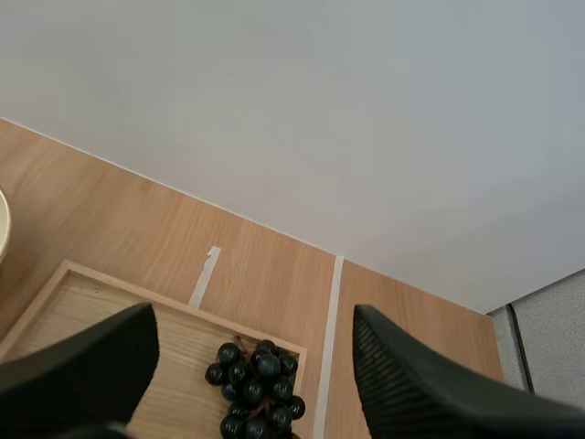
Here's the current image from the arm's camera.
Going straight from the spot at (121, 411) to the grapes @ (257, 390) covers 9.1 in.
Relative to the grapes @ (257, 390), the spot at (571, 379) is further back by 4.7 in.
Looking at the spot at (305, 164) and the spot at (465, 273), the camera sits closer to the spot at (305, 164).
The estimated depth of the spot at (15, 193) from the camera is 14.9 in.
